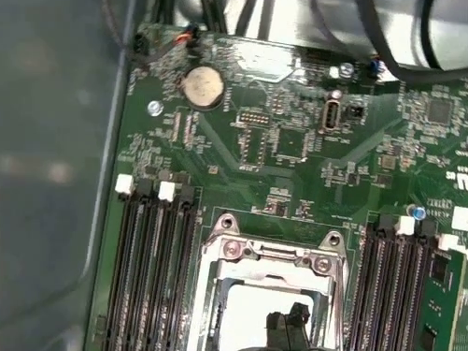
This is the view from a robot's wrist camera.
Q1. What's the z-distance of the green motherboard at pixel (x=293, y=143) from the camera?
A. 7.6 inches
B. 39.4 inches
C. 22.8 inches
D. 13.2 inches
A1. A. 7.6 inches

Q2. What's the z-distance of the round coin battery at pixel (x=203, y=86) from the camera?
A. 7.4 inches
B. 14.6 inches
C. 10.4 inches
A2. A. 7.4 inches

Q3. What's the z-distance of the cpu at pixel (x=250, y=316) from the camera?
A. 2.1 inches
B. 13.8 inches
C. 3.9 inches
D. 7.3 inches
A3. D. 7.3 inches

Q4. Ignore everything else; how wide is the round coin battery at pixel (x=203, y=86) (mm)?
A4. 20 millimetres.

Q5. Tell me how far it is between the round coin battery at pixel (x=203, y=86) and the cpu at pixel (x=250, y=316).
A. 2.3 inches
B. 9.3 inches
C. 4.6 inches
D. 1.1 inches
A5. C. 4.6 inches

